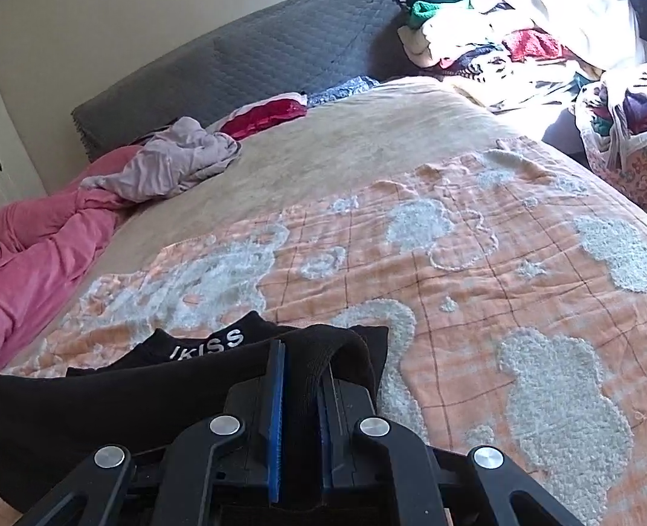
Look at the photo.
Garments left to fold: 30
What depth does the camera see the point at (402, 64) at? That's 1.76m.
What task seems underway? Handling or sorting laundry.
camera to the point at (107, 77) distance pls Its depth is about 1.95m.
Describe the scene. A black gripper is holding a black garment with white lettering over a bed. The bed has a beige sheet and a peach checked blanket with pale, fuzzy patches, with pink fabric on the left and a few crumpled cloths near the grey headboard. A pile of assorted clothes sits in the upper right, next to a patterned bag or basket of fabric.
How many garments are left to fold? There are 30 garments left to fold.
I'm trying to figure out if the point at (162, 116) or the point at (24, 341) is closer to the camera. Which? Going with the point at (24, 341).
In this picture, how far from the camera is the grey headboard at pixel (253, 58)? Depth: 1.79m.
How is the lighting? Bright, with overexposed areas at the upper right.
